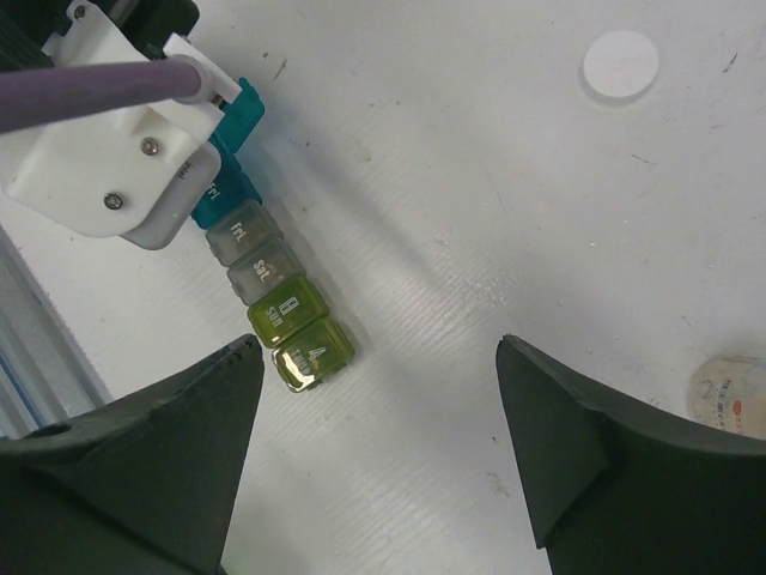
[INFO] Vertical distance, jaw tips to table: 12.5 cm
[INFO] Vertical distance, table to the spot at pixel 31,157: 17.1 cm
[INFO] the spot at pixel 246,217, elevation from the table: 2.3 cm
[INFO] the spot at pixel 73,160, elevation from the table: 16.7 cm
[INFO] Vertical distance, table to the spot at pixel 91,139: 16.7 cm
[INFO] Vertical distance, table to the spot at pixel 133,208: 15.3 cm
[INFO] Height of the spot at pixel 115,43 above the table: 16.4 cm
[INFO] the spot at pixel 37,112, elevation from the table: 21.8 cm
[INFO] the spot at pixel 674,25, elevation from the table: 0.0 cm
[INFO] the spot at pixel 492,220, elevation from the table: 0.0 cm
